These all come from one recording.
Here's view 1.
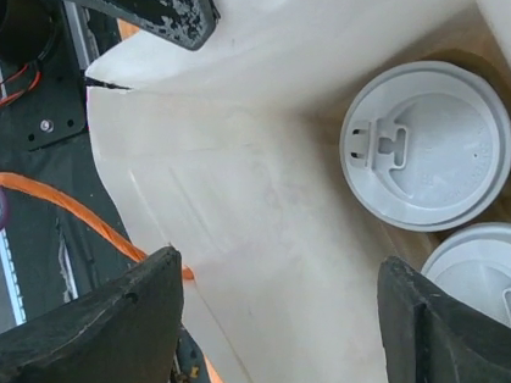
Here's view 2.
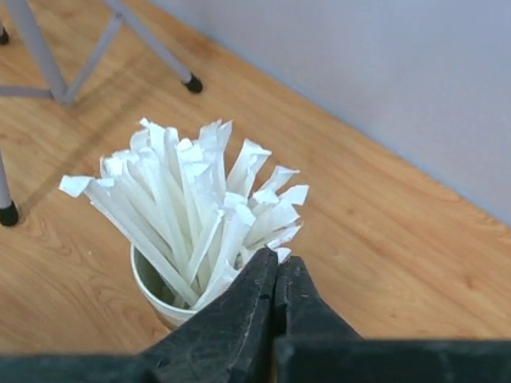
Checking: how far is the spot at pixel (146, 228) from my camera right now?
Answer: around 39.2 centimetres
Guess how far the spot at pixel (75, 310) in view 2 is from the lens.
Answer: around 53.9 centimetres
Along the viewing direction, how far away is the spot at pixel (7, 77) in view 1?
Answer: around 48.2 centimetres
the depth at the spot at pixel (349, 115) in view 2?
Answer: around 63.2 centimetres
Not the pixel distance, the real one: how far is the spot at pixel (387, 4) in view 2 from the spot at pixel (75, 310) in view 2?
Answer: around 42.4 centimetres
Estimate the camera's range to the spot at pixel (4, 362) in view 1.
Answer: around 7.4 centimetres
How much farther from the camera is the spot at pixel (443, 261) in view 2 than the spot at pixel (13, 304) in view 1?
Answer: 8.5 centimetres
